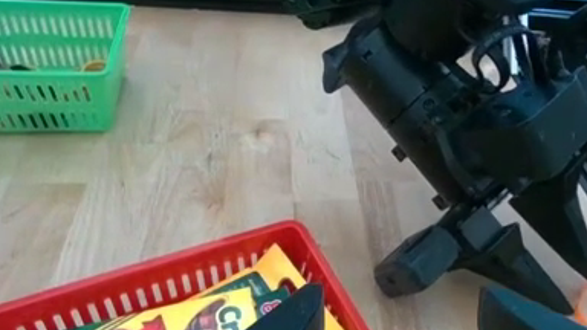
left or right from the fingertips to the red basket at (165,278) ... left
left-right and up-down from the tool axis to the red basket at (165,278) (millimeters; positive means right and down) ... -102, 53
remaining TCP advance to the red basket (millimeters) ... 112
